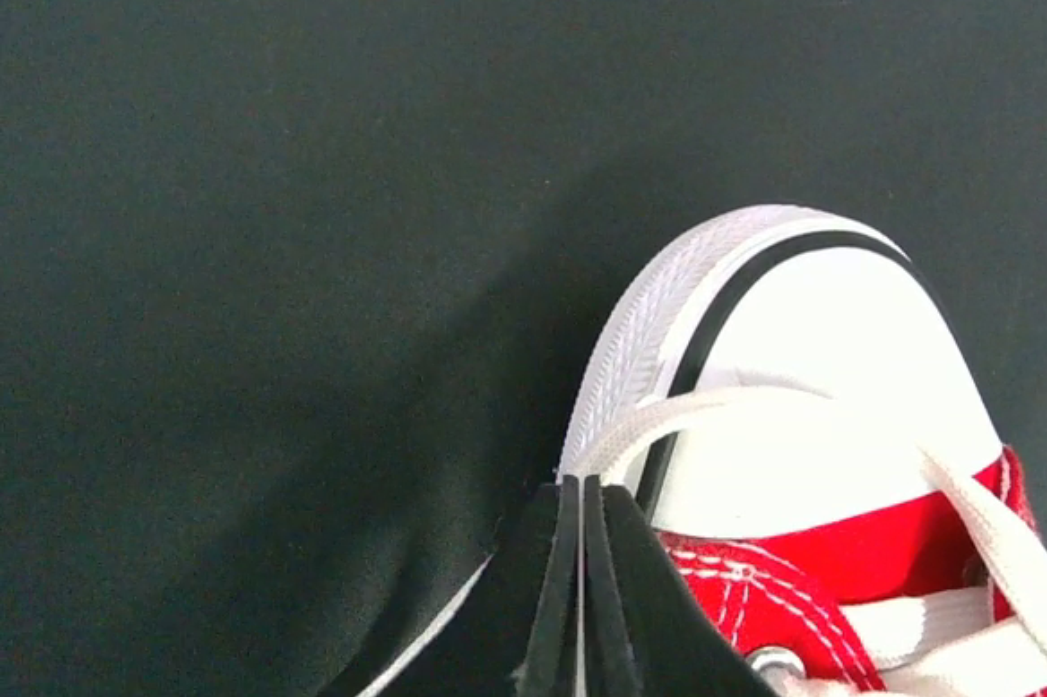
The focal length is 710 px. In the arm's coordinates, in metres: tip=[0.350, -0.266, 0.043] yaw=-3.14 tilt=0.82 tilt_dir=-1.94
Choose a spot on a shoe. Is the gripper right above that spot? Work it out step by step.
Shoe: at (778, 398)
Going straight down, the gripper lands at: (511, 515)
Gap right in the picture ≈ 0.024 m
Gap up in the picture ≈ 0.016 m
Picture right, in the arm's axes = (cos(yaw), sin(yaw)) = (cos(-3.14), sin(-3.14)) = (-1.000, -0.002)
Picture up, in the arm's axes = (-sin(yaw), cos(yaw)) = (0.002, -1.000)
Move = gap right × picture right + gap up × picture up = 0.024 × (-1.000, -0.002) + 0.016 × (0.002, -1.000) = (-0.024, -0.016) m
Target = tip + move = (0.350, -0.266) + (-0.024, -0.016) = (0.326, -0.282) m
Distance to move = √((-0.024)² + (-0.016)²) = 0.029 m
Lined up (within 0.02 m)? 0.029 ≥ 0.02, so no
